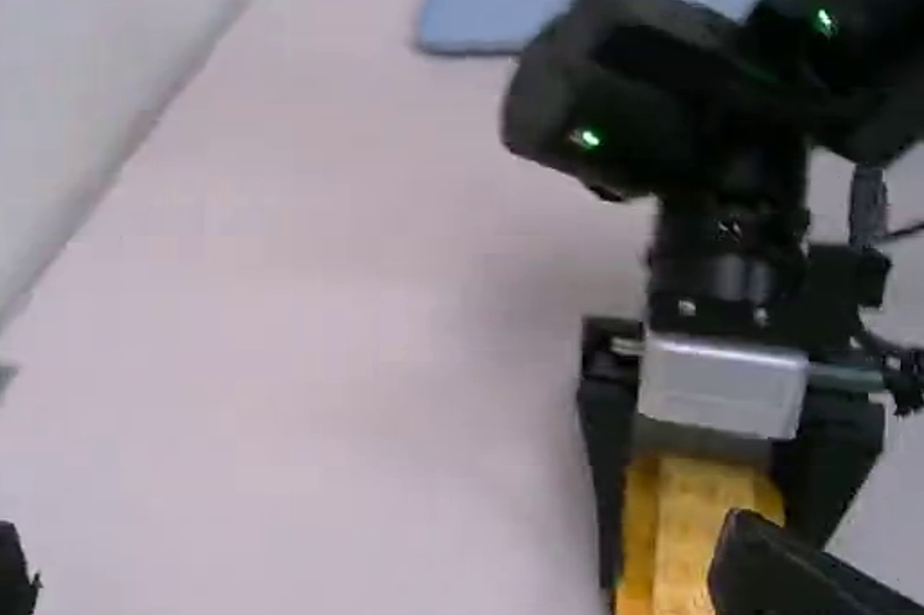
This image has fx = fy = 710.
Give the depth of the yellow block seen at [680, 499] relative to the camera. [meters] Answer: ~0.259 m
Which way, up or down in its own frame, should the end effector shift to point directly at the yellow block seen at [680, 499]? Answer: Down
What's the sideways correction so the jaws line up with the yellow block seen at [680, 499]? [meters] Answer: Right 0.116 m
